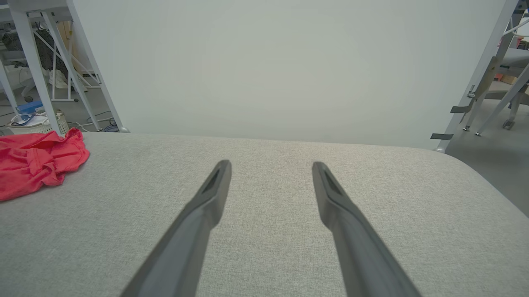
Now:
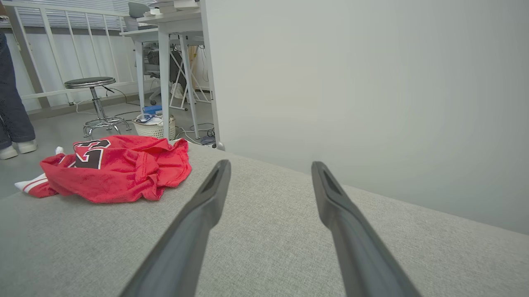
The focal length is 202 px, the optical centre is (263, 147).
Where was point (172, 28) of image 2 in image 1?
[29, 6]
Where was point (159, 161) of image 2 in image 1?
[53, 154]
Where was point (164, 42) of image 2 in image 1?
[22, 22]
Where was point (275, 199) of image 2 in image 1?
[172, 157]
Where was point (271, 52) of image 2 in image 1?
[151, 28]
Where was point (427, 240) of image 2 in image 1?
[277, 157]
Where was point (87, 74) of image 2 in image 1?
out of view
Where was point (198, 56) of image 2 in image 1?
[75, 33]
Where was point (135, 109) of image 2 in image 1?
[7, 111]
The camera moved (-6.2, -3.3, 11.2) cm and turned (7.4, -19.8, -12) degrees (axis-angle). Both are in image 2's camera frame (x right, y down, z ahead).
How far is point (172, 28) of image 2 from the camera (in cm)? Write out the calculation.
Match in image 1: (29, 6)
Lens distortion: too large to triangulate
Depth ~ 96.0 cm
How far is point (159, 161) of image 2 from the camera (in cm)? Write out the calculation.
Match in image 1: (53, 154)
Lens distortion: too large to triangulate
Depth ~ 43.4 cm
